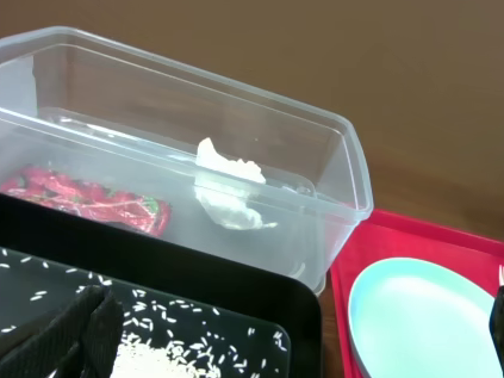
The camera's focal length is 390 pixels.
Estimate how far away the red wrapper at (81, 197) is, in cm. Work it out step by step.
Actual size ≈ 12.7 cm
Edges: (10, 178), (167, 220)
Apparent size = √((167 − 10)² + (220 − 178)²) = 163 px
Distance from the camera = focal length × actual size ÷ apparent size = 390 × 12.7 ÷ 163 = 30.4 cm
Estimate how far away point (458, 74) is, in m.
0.589
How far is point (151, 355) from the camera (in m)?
0.242
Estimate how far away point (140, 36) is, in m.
0.554
